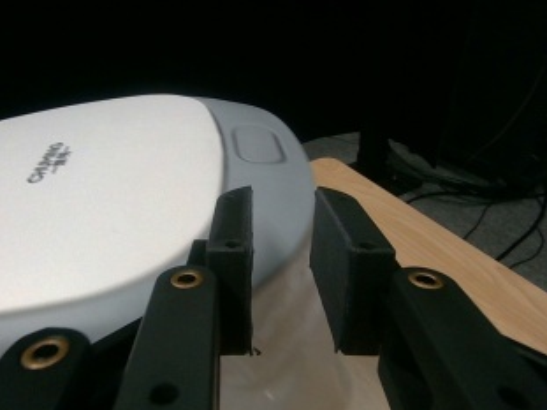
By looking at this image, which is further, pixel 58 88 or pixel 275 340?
pixel 58 88

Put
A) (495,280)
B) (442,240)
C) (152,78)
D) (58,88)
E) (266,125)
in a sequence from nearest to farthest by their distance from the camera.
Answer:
(266,125) < (495,280) < (442,240) < (58,88) < (152,78)

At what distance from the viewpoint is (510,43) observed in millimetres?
1191

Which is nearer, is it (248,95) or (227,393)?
(227,393)

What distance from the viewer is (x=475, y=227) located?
140.9 centimetres

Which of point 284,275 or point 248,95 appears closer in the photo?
point 284,275

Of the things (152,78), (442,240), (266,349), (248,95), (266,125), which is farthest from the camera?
(248,95)

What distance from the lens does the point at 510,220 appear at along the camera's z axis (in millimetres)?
1430

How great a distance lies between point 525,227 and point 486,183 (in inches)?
8.79

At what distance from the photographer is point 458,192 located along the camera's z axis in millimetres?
1560

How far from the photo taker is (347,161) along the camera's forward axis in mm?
1651

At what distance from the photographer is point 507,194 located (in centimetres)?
151.9

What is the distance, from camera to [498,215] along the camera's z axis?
1457 mm

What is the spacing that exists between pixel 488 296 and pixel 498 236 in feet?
3.64

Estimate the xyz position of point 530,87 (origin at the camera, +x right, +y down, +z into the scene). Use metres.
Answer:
(0.782, -0.361, 1.220)

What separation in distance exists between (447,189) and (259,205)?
159.5 centimetres

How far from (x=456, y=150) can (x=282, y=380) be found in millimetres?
1557

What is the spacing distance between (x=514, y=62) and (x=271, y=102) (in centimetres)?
77.1

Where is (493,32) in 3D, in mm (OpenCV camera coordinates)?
(665, -525, 1204)

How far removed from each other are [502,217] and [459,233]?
193mm

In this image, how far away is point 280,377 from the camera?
0.13 meters

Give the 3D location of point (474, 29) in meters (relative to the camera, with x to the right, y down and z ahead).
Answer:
(0.622, -0.549, 1.230)

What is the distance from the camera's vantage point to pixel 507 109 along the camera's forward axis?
1.30 metres
